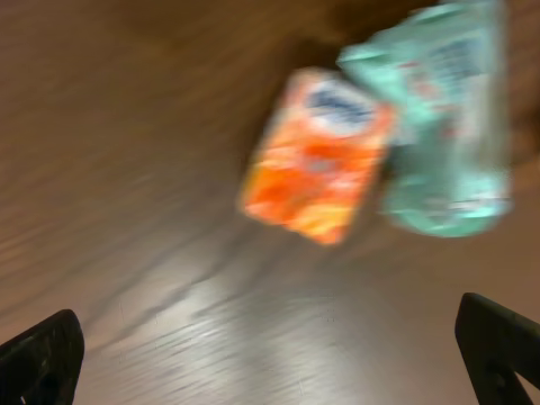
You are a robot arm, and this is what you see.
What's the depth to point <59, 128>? Around 19.0 centimetres.
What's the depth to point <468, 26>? Around 16.1 centimetres.
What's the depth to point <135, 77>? Around 18.6 centimetres.
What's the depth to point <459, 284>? Around 23.1 centimetres.
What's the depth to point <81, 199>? Around 20.1 centimetres.
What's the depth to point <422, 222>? Around 18.0 centimetres.
